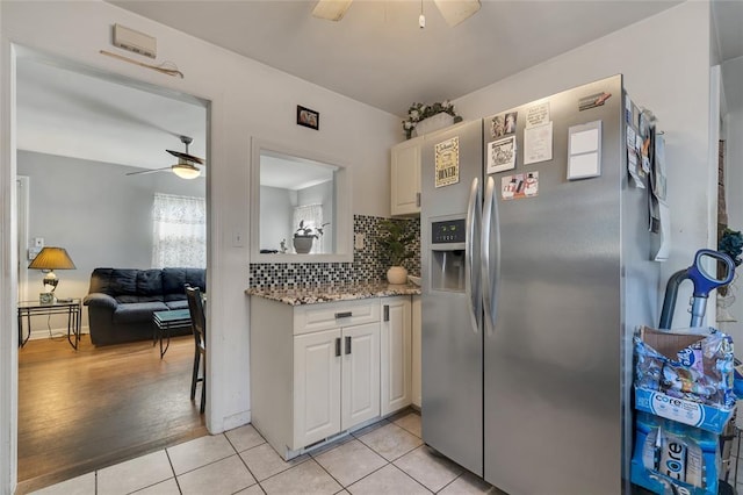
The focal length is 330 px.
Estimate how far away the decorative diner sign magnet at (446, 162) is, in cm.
173.8
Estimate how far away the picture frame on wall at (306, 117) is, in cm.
250.8
